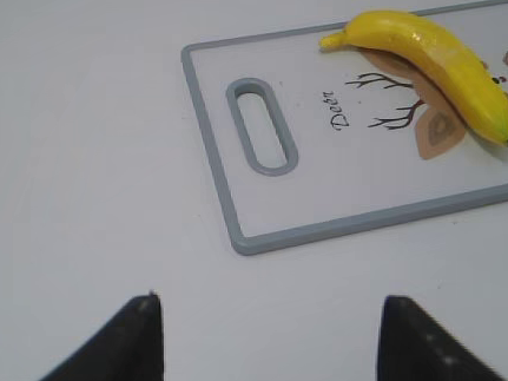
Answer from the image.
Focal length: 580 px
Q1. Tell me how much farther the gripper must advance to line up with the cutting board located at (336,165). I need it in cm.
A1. 31.6

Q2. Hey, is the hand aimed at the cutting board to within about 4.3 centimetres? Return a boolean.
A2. false

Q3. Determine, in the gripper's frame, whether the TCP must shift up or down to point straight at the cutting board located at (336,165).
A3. down

